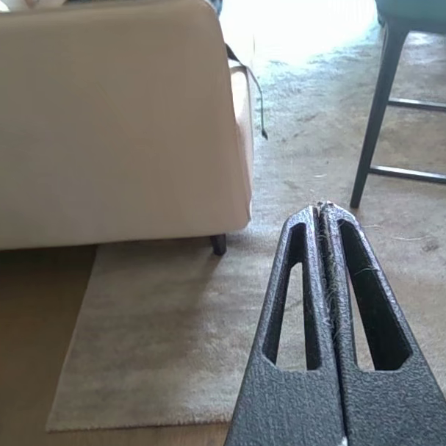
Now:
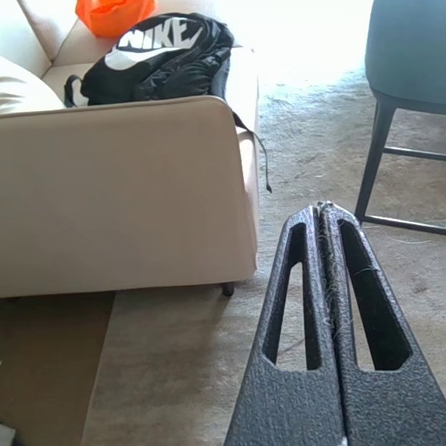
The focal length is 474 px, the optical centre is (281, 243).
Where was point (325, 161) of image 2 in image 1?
[327, 119]
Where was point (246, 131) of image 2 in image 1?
[240, 66]
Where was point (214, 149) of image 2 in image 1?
[199, 62]
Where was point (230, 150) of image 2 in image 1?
[217, 64]
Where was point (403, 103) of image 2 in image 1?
[415, 25]
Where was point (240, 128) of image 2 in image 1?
[233, 61]
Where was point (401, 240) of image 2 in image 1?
[409, 198]
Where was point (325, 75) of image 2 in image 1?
[327, 37]
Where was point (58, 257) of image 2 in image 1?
[27, 202]
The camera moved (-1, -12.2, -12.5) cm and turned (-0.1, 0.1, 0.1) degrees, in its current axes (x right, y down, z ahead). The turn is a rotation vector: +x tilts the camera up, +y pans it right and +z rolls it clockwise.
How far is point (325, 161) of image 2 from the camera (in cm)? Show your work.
Same point in image 1: (327, 119)
Lens distortion: small
With the camera's turn undone = (327, 119) rotated by (0.1, -0.1, -0.1) degrees = (326, 118)
Parallax in y = 118 - 161 = -43 px
Pixels from centre = 118 - 243 = -125 px
Depth = (focal length * move down - pixels from centre * move ahead) / parallax = (474 * (-12.2) - (-125) * (-12.5)) / (-43) = (-5782.8 - 1562.5) / (-43) = -7345.3 / (-43) = 170.8 cm
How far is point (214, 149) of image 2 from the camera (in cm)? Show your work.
Same point in image 1: (199, 62)
Lens distortion: small
With the camera's turn undone = (199, 62) rotated by (0.1, -0.1, -0.1) degrees = (198, 61)
Parallax in y = 61 - 149 = -88 px
Pixels from centre = 61 - 243 = -182 px
Depth = (focal length * move down - pixels from centre * move ahead) / parallax = (474 * (-12.2) - (-182) * (-12.5)) / (-88) = (-5782.8 - 2275) / (-88) = -8057.8 / (-88) = 91.6 cm
